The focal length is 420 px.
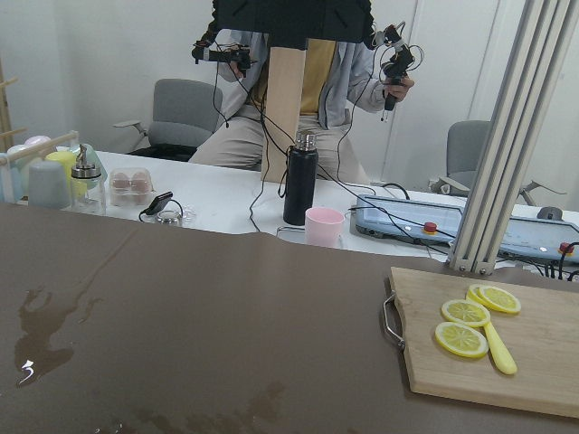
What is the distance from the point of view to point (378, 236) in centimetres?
102.3

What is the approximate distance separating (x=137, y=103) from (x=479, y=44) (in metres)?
1.991

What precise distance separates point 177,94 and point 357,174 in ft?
4.606

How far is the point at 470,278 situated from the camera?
2.099 feet

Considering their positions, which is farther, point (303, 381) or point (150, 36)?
point (150, 36)

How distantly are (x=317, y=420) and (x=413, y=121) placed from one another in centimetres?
233.0

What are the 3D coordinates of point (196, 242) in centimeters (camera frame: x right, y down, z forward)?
(-15.4, 3.9, 69.5)

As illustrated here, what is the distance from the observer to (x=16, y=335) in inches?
18.16

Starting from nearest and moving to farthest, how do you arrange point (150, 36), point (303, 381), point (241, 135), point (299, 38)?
point (303, 381) < point (299, 38) < point (241, 135) < point (150, 36)

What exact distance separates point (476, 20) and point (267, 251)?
2201 mm

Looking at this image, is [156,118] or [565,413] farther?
[156,118]

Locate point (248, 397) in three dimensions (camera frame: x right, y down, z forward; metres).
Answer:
(-0.041, 0.176, 0.416)

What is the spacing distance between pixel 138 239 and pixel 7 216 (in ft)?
0.779

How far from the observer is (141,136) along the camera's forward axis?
2499 millimetres

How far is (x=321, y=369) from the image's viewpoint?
0.460 meters

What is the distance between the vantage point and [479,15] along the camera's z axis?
2.253 meters

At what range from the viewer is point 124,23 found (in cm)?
237.1

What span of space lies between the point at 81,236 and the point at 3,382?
31.0cm

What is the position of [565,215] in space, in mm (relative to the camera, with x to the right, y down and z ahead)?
(857, -12, 1302)

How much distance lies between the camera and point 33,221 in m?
0.708

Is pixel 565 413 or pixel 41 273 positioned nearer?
pixel 565 413

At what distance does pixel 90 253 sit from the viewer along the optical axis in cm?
63.1

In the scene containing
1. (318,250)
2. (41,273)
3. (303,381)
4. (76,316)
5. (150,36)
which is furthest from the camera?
(150,36)
